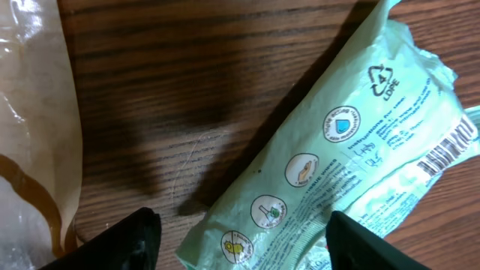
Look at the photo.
For the tan-and-brown paper pouch at pixel 40,131 to line up with the gripper, a person would need to move it in this view to the right.
The correct sideways move for the gripper to line up with the barcode at pixel 452,146 is to the right.
If the robot picked up the green packet at pixel 361,150, it would carry it to the tan-and-brown paper pouch at pixel 40,131 by moving it to the left in the frame.
